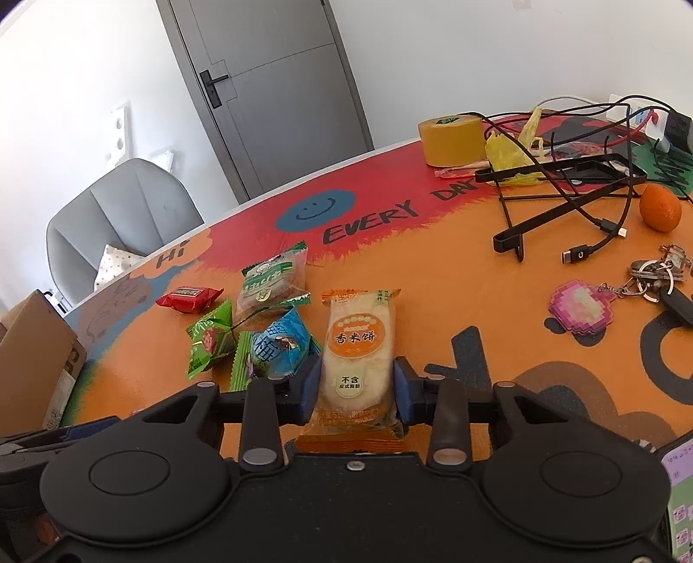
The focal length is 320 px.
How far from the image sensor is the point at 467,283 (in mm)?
199

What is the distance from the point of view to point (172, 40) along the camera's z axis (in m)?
1.08

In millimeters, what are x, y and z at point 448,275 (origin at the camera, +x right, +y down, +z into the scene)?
(62, -7, 210)

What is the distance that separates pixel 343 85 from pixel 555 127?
1.49 meters

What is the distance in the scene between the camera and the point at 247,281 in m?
0.24

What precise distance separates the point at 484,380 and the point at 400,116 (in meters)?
1.36

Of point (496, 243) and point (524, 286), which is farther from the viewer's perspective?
point (496, 243)

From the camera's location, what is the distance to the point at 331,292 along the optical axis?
173 mm

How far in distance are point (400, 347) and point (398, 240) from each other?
0.352 feet

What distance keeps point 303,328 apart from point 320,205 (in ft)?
0.72

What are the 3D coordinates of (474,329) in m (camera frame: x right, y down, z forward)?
(0.066, 0.024, 0.170)

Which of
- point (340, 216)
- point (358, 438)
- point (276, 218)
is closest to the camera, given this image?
point (358, 438)

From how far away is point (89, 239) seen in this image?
2.110 ft

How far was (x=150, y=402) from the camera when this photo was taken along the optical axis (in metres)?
0.19

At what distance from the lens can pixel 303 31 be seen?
4.262 feet

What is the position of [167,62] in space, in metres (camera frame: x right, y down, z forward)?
(-0.966, -1.149, 1.149)

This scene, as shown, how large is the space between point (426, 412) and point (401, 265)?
0.493 ft

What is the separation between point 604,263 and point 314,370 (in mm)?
198

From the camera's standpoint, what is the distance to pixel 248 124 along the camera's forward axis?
1.50 meters

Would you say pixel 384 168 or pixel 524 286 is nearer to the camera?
pixel 524 286

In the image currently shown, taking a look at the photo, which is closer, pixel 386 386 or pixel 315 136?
pixel 386 386

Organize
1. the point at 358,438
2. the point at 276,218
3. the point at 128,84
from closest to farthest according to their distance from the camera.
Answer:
the point at 358,438 < the point at 276,218 < the point at 128,84

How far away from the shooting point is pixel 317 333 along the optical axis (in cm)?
20.2
